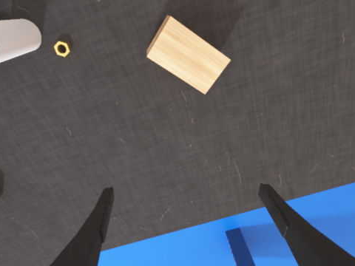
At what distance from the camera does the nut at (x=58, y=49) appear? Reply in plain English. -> Approximately 0.225 meters.
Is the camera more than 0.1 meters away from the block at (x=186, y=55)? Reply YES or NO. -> YES.
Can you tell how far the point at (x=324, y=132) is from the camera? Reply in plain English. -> About 0.311 meters from the camera.
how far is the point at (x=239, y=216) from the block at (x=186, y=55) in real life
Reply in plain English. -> 1.713 meters or so.
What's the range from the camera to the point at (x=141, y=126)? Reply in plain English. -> 0.278 meters.
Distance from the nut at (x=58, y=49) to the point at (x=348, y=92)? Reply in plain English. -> Somewhere around 0.323 meters.
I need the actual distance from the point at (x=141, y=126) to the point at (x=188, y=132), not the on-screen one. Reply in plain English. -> Around 0.058 meters.
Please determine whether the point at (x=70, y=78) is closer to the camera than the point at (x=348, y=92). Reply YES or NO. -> YES.
